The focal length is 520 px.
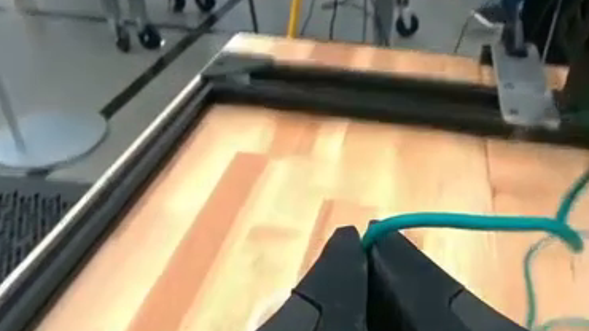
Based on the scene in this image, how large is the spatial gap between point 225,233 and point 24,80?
2.199 meters

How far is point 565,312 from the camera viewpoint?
31.2 centimetres

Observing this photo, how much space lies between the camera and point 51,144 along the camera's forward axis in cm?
179.4

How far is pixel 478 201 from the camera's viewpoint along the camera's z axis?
0.401 metres

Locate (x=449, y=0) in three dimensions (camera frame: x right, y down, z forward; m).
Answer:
(0.925, -0.979, 3.006)

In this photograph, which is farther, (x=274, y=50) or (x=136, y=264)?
(x=274, y=50)

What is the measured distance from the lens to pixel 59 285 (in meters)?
0.328

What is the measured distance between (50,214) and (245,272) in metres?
0.421

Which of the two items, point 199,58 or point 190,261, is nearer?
point 190,261

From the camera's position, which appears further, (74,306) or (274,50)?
(274,50)

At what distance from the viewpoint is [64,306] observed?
0.323 metres

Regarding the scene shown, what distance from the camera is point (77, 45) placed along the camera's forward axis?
2.525 metres

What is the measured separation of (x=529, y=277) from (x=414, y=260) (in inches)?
11.47

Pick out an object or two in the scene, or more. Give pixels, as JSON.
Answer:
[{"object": "teal-green wire", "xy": [475, 221]}]

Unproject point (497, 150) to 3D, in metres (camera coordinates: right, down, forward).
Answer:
(0.184, -0.014, 0.457)

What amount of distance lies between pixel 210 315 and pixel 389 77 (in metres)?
0.320

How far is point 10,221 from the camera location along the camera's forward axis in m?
0.650

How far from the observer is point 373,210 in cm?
39.4
